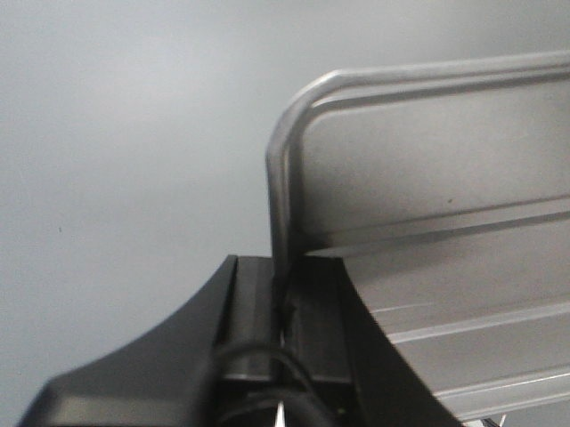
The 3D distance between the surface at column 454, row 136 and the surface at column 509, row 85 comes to 2 cm.
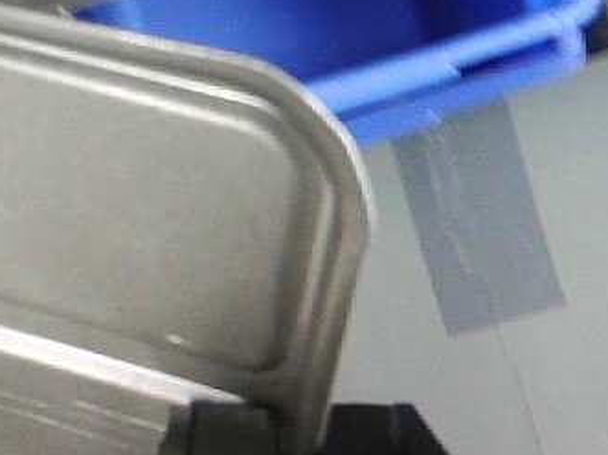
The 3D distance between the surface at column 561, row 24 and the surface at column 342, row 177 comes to 54 cm.
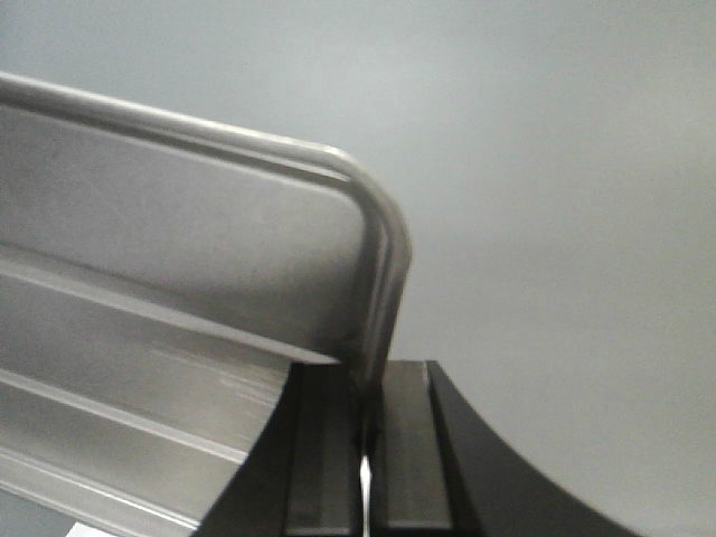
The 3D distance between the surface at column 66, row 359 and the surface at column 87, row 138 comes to 7 cm.
